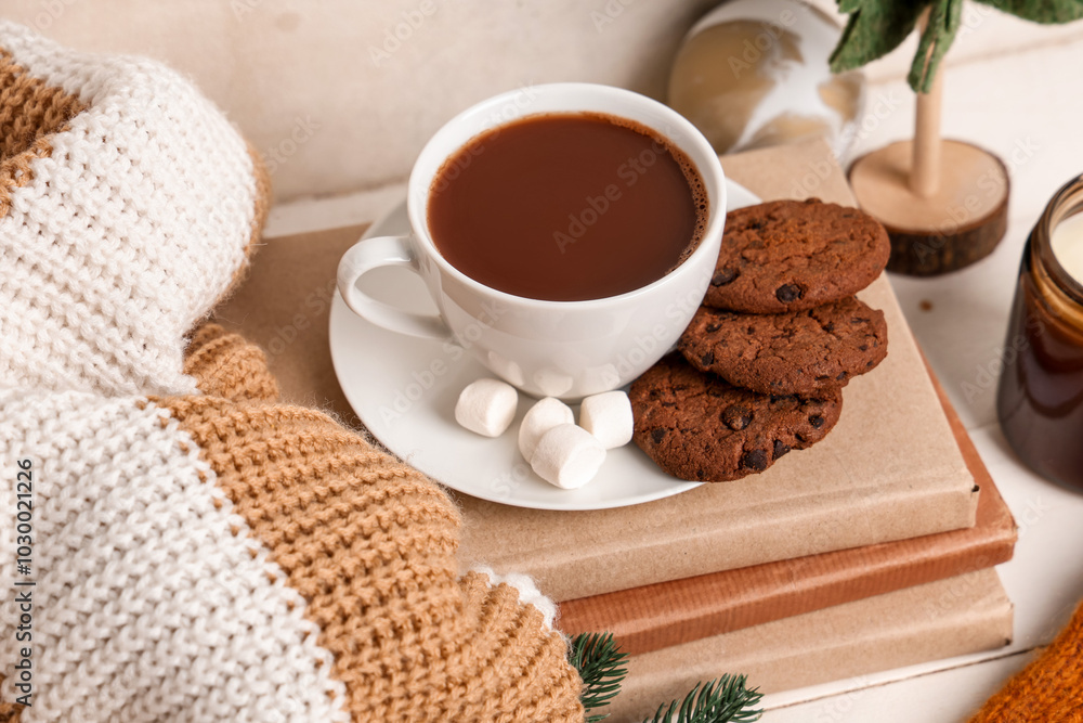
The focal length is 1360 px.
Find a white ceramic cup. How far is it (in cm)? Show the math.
Location: (539, 324)
Opposite edges: (344, 298), (721, 236)
Size in the image = √((721 - 344)² + (298 - 236)²) = 382 px
True size ≈ 11.1 cm
Depth = focal length · true size / size in the image = 1360 · 11.1 / 382 = 39.5 cm
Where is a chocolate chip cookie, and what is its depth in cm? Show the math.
Location: (787, 346)
Opposite edges: (679, 348), (885, 344)
Size in the image = √((885 - 679)² + (348 - 344)²) = 206 px
True size ≈ 6.0 cm
Depth = focal length · true size / size in the image = 1360 · 6.0 / 206 = 39.6 cm
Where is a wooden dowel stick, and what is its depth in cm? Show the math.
Location: (927, 136)
Opposite edges: (923, 196), (927, 10)
Size in the image = √((927 - 923)² + (196 - 10)²) = 186 px
True size ≈ 7.0 cm
Depth = focal length · true size / size in the image = 1360 · 7.0 / 186 = 51.2 cm
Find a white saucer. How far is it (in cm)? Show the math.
Location: (431, 395)
Opposite edges: (330, 323), (668, 495)
Size in the image = √((668 - 330)² + (495 - 323)²) = 379 px
True size ≈ 11.6 cm
Depth = focal length · true size / size in the image = 1360 · 11.6 / 379 = 41.6 cm
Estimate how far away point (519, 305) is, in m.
0.373
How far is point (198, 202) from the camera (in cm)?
39.6
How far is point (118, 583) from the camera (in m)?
0.333
